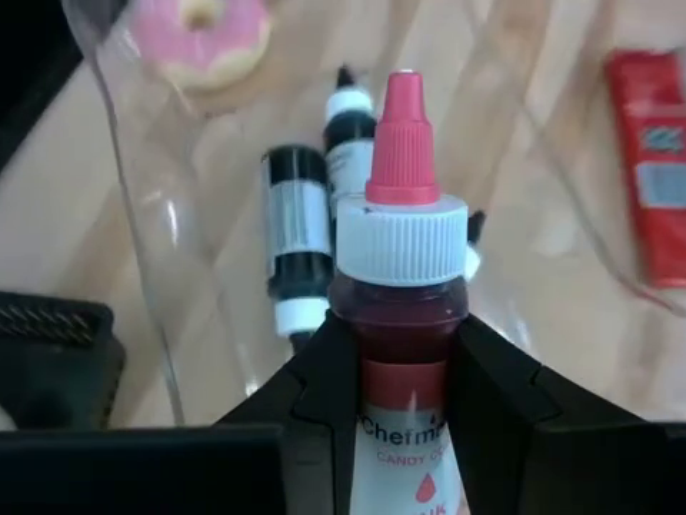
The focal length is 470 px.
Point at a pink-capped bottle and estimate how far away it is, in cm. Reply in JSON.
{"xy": [399, 293], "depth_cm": 9.1}
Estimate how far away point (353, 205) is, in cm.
9.5
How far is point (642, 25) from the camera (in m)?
0.32
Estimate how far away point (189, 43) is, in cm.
27.4
